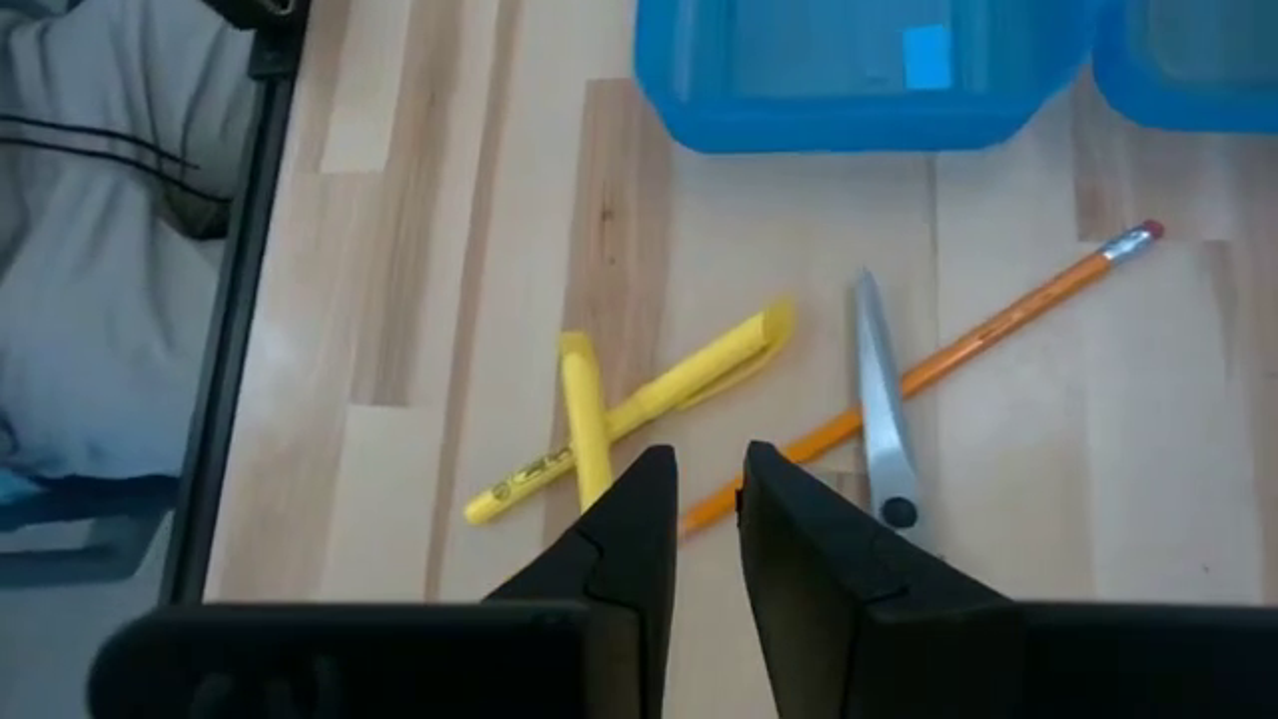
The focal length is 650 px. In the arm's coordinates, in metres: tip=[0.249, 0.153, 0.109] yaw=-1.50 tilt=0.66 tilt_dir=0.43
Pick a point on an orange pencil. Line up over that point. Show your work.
Orange pencil: pixel (999, 318)
Where the gripper would land: (767, 501)
Offset right in the picture ≈ 0.077 m
Offset up in the picture ≈ 0.058 m
Picture right, in the arm's axes = (cos(yaw), sin(yaw)) = (cos(-1.50), sin(-1.50)) = (0.071, -0.997)
Picture up, in the arm's axes = (-sin(yaw), cos(yaw)) = (0.997, 0.071)
Move = offset right × picture right + offset up × picture up = 0.077 × (0.071, -0.997) + 0.058 × (0.997, 0.071) = (0.063, -0.073) m
Target = tip + move = (0.249, 0.153) + (0.063, -0.073) = (0.312, 0.080) m
Distance to move = √(0.063² + (-0.073)²) = 0.096 m
Lined up already (within 0.02 m)? 0.096 ≥ 0.02, so no
